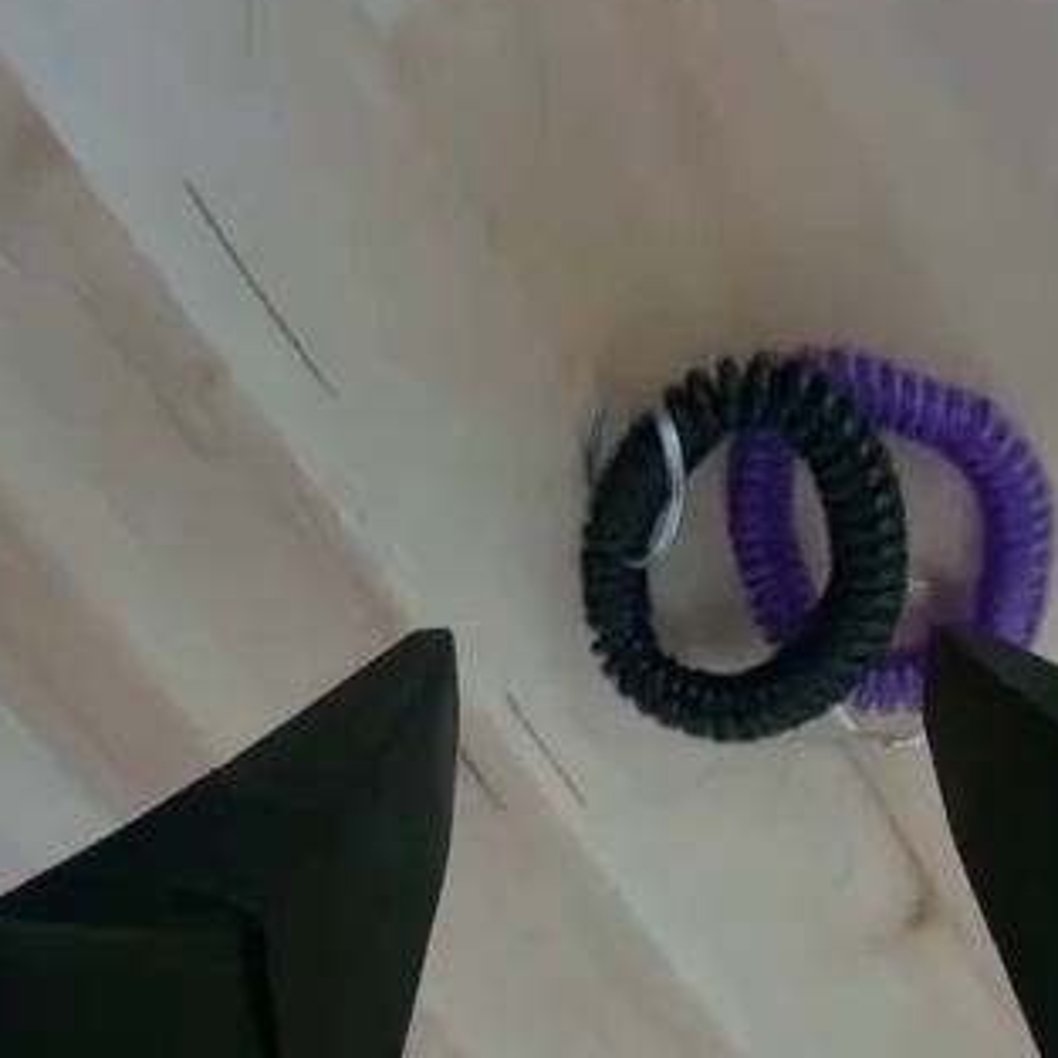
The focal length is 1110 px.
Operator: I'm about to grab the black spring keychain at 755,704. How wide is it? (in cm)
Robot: 4.5 centimeters
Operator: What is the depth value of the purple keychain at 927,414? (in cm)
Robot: 14.7 centimeters
